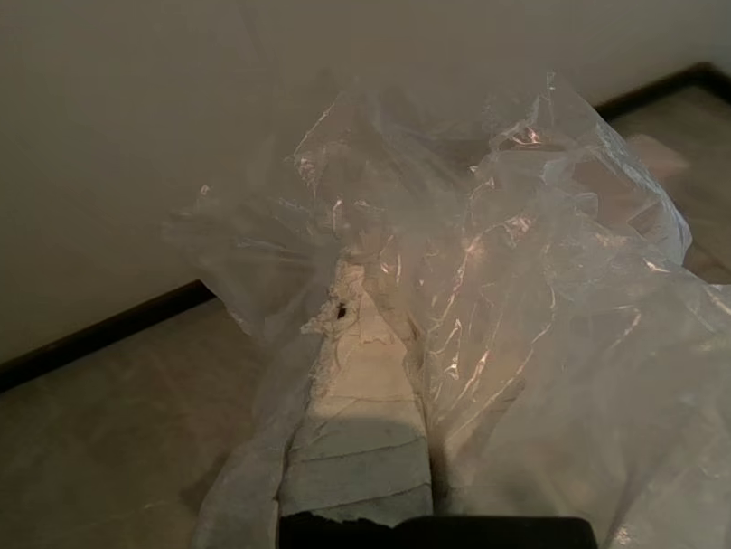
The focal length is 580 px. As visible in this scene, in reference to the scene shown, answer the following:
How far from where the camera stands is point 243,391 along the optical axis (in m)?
0.890

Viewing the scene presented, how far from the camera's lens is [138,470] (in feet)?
2.685

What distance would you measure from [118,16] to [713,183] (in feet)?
3.509

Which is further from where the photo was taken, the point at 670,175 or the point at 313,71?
the point at 670,175

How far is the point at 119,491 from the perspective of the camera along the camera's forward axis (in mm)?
798

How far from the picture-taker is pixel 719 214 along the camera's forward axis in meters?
1.069

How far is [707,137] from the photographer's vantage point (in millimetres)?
1214

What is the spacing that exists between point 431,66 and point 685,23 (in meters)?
0.653

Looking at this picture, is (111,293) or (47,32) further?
(111,293)

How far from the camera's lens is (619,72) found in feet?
3.958

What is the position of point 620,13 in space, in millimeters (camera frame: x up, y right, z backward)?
(482, 469, -1084)

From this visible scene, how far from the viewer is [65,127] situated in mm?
592

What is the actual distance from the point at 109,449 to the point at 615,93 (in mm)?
1168

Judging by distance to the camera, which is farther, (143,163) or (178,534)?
(178,534)

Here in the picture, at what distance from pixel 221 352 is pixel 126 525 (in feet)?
0.926

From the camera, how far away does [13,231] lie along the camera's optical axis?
672 millimetres

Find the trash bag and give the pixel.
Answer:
(586, 307)

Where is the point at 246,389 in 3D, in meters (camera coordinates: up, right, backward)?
(-0.175, -0.182, -0.889)
